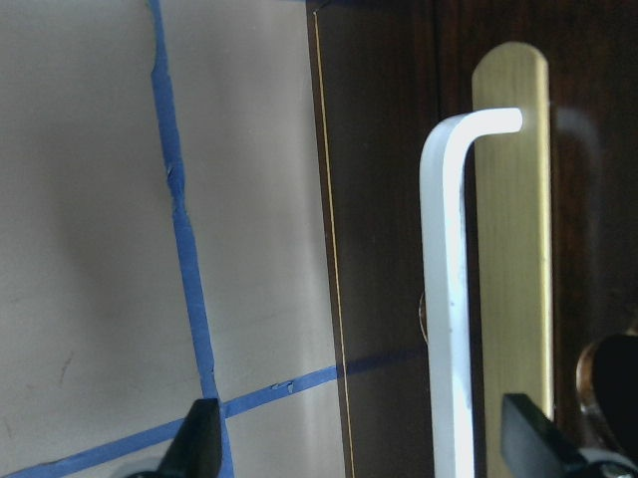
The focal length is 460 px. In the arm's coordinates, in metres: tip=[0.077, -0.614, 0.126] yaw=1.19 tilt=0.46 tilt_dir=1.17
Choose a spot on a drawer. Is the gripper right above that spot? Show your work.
Drawer: at (389, 199)
Going straight down, the gripper lands at: (245, 314)
Offset right in the image ≈ 0.052 m
Offset up in the image ≈ 0.069 m
Image right, in the arm's axes = (cos(yaw), sin(yaw)) = (cos(1.19), sin(1.19)) = (0.372, 0.928)
Image up, in the arm's axes = (-sin(yaw), cos(yaw)) = (-0.928, 0.372)
Move = offset right × image right + offset up × image up = 0.052 × (0.372, 0.928) + 0.069 × (-0.928, 0.372) = (-0.045, 0.074) m
Goal = tip + move = (0.077, -0.614) + (-0.045, 0.074) = (0.032, -0.540) m
Length of the move = √((-0.045)² + 0.074²) = 0.087 m
Lined up (within 0.02 m)? 0.087 ≥ 0.02, so no
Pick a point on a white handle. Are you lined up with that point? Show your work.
White handle: at (449, 300)
Going straight down, the gripper lands at: (245, 314)
Offset right in the image ≈ 0.021 m
Offset up in the image ≈ 0.040 m
Image right, in the arm's axes = (cos(yaw), sin(yaw)) = (cos(1.19), sin(1.19)) = (0.372, 0.928)
Image up, in the arm's axes = (-sin(yaw), cos(yaw)) = (-0.928, 0.372)
Move = offset right × image right + offset up × image up = 0.021 × (0.372, 0.928) + 0.040 × (-0.928, 0.372) = (-0.029, 0.034) m
Goal = tip + move = (0.077, -0.614) + (-0.029, 0.034) = (0.048, -0.580) m
Length of the move = √((-0.029)² + 0.034²) = 0.045 m
Lined up (within 0.02 m)? 0.045 ≥ 0.02, so no
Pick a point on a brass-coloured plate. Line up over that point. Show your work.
Brass-coloured plate: at (513, 199)
Going straight down, the gripper lands at: (245, 314)
Offset right in the image ≈ 0.046 m
Offset up in the image ≈ 0.071 m
Image right, in the arm's axes = (cos(yaw), sin(yaw)) = (cos(1.19), sin(1.19)) = (0.372, 0.928)
Image up, in the arm's axes = (-sin(yaw), cos(yaw)) = (-0.928, 0.372)
Move = offset right × image right + offset up × image up = 0.046 × (0.372, 0.928) + 0.071 × (-0.928, 0.372) = (-0.049, 0.069) m
Goal = tip + move = (0.077, -0.614) + (-0.049, 0.069) = (0.028, -0.545) m
Length of the move = √((-0.049)² + 0.069²) = 0.085 m
Lined up already (within 0.02 m)? 0.085 ≥ 0.02, so no
